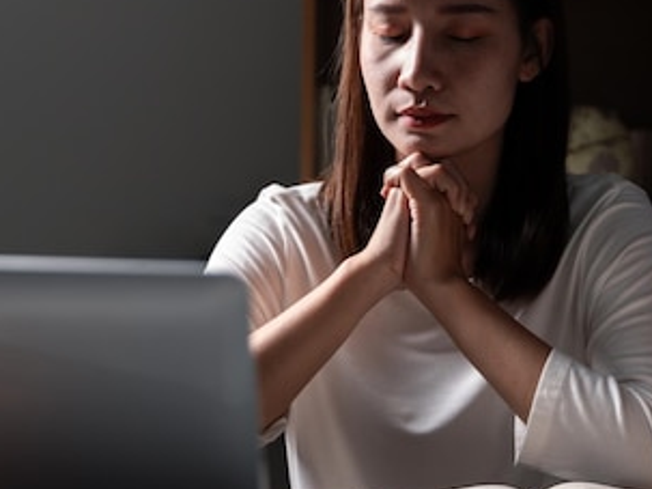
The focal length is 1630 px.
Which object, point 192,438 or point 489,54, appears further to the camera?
point 489,54

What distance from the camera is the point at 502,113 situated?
170 centimetres

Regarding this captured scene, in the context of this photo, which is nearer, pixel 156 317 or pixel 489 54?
pixel 156 317

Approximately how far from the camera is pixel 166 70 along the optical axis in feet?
9.20

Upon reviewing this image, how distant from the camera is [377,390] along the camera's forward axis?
5.65ft

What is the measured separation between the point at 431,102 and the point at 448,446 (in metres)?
0.36

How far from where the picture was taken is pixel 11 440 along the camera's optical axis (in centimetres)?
76

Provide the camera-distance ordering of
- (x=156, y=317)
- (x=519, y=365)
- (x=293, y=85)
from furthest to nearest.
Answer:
(x=293, y=85) > (x=519, y=365) > (x=156, y=317)

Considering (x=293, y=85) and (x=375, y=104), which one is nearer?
(x=375, y=104)

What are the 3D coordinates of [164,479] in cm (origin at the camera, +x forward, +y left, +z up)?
(75, 7, -11)

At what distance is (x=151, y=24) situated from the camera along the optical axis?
280 cm

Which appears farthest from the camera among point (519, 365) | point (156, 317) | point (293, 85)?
point (293, 85)

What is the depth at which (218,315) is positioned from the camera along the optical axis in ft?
2.38

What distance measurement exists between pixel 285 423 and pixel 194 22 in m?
1.24

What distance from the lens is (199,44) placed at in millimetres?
2802

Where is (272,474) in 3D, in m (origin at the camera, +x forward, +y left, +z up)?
(2.76, 0.09, -0.39)

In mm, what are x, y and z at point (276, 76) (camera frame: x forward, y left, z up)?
(2797, 84, 287)

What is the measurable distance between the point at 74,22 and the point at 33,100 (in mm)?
149

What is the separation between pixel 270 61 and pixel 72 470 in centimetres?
208

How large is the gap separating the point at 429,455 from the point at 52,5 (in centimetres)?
139

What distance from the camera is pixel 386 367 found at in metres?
1.73

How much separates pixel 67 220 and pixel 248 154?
1.07 ft

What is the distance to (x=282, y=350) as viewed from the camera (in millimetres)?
1585
